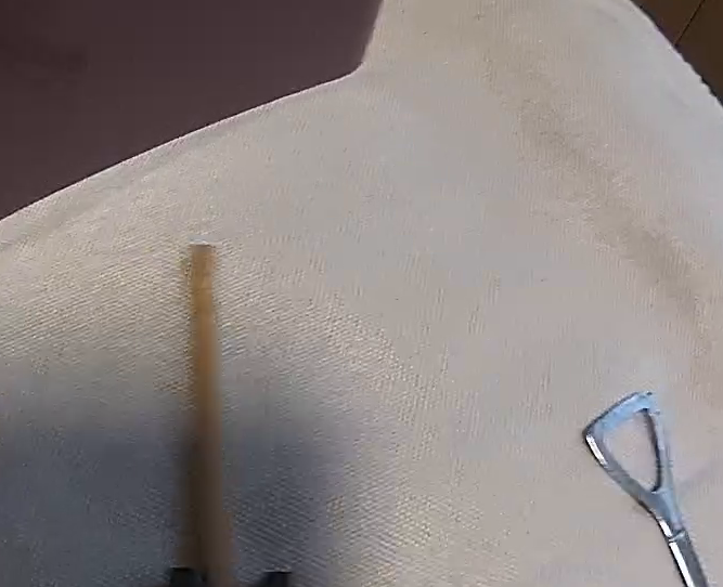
(1) Does the chopstick near column 206, row 415 appear deeper in the image than the maroon bin near column 7, row 38? Yes or no?
Solution: Yes.
(2) Check if the spot at column 645, row 115 is closer to camera than the spot at column 243, row 173. Yes or no?
Solution: No.
(3) How far back from the lens is the spot at column 283, row 54? Report lengths in inches.
Solution: 6.3 inches.
(4) Using depth, how far is the chopstick near column 206, row 415 from the maroon bin near column 7, row 38? Report lengths in inches.
Solution: 3.3 inches.
(5) If you stretched a string from the spot at column 176, row 277 straight to the spot at column 243, row 173, how long would it be? Report lengths in inches.
Solution: 1.3 inches.
